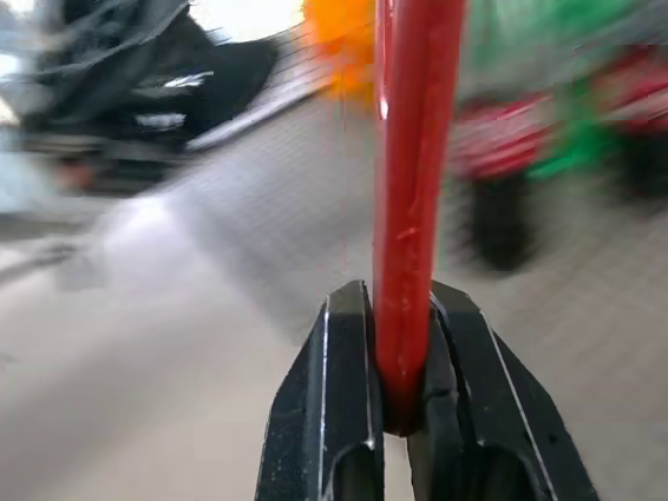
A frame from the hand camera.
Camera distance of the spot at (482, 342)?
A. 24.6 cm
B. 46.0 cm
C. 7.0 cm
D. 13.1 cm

C.

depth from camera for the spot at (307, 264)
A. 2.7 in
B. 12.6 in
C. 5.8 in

B.

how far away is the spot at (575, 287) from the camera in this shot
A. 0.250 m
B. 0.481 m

A.

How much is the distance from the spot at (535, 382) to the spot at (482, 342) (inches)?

0.4 in

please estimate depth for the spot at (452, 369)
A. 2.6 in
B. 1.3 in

A.

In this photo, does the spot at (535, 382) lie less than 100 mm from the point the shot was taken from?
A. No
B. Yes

B.

